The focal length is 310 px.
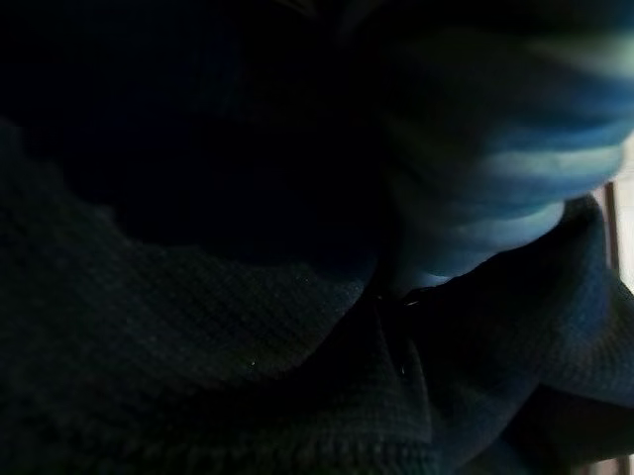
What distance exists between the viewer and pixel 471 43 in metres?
0.042

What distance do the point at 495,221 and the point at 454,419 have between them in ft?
0.155

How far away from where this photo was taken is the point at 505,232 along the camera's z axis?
6.2cm

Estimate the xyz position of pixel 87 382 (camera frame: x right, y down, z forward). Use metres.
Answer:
(-0.034, 0.018, 0.044)

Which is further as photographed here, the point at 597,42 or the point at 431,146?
the point at 431,146

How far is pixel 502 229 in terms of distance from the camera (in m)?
0.062

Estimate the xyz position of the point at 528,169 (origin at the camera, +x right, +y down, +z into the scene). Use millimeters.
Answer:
(34, -14, 51)

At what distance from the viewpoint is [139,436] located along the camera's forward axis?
0.043 meters

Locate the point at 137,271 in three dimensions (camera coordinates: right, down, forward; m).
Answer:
(-0.034, 0.003, 0.057)

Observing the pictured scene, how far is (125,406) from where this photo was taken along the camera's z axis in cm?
4.5

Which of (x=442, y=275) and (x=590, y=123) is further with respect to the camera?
(x=442, y=275)

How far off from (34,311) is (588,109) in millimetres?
84

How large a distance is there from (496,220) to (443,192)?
1.2 centimetres

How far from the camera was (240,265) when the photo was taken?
6.1 cm

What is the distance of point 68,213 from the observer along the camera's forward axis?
0.056 metres

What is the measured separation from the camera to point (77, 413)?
4.1cm

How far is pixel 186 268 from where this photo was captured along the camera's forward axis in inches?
2.40

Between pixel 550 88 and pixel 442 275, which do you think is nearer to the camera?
pixel 550 88

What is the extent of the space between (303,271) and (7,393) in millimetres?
46
